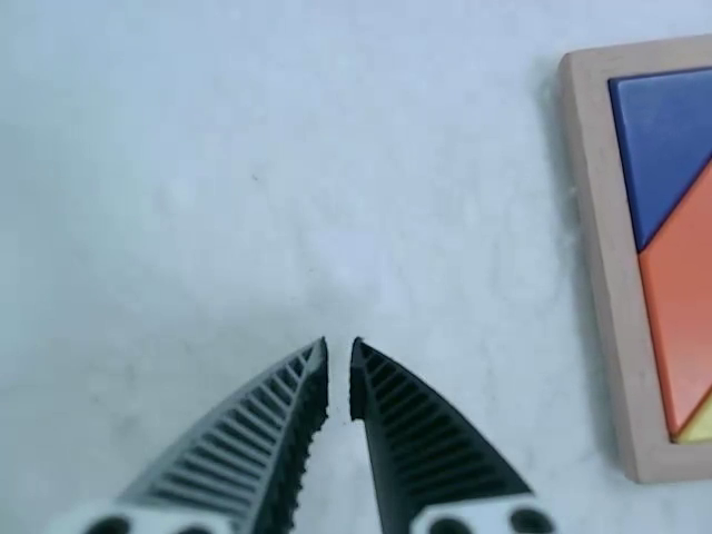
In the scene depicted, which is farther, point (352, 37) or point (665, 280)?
point (352, 37)

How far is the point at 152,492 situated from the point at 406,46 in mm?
134

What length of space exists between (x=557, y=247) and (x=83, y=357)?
0.468 feet

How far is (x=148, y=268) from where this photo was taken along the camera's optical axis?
150 mm

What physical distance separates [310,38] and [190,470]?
12.5 centimetres

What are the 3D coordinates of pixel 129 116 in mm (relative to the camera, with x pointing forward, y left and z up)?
(154, 69, 46)

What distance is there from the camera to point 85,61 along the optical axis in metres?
0.156

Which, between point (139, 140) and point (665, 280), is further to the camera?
point (139, 140)

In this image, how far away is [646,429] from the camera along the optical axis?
132 mm

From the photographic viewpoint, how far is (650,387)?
133 mm

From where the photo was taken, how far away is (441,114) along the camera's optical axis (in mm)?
150

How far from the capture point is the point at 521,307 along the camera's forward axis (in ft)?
0.476

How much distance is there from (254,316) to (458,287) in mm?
61

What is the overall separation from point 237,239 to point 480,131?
0.079 meters

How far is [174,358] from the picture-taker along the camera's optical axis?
0.486 ft

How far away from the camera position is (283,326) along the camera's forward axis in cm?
14.8

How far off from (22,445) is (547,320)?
0.518 ft

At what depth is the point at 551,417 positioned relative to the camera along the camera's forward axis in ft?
0.468

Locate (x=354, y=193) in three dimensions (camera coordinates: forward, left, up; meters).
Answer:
(0.150, 0.000, 0.022)

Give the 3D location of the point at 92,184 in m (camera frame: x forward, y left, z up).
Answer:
(0.153, 0.080, 0.025)
